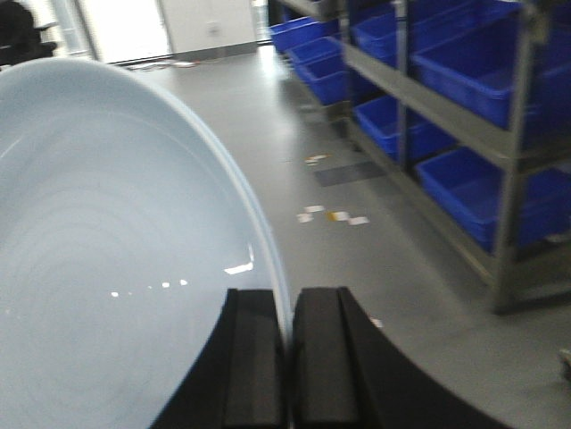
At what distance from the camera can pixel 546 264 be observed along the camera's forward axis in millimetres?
1435

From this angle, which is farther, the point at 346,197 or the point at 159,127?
the point at 346,197

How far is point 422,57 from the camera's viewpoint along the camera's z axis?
1460 millimetres

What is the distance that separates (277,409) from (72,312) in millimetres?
118

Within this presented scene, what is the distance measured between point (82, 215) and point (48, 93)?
0.04 metres

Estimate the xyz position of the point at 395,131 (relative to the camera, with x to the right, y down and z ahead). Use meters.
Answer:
(0.522, -0.322, 2.110)

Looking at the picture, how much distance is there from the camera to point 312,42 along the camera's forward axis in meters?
2.98

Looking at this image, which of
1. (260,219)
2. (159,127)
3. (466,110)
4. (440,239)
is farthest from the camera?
(440,239)

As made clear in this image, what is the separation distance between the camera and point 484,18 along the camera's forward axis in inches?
69.51

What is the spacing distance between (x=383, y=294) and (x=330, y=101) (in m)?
1.26

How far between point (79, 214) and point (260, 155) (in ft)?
8.09

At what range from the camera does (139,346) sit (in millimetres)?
157

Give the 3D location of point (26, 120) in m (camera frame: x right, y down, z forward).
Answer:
(-0.096, -0.029, 0.164)

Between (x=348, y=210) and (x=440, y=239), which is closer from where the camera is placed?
(x=440, y=239)

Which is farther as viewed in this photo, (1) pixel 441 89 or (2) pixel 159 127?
(1) pixel 441 89

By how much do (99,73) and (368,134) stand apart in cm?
206.6

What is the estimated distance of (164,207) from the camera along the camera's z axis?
0.16 meters

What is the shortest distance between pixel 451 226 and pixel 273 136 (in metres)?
1.56

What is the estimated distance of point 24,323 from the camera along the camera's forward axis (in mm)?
170

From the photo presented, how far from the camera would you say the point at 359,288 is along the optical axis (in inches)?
62.09

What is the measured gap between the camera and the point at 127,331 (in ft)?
0.52

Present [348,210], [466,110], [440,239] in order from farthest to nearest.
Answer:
[348,210] > [440,239] > [466,110]

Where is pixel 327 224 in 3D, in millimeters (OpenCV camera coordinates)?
(183, 111, 1926)
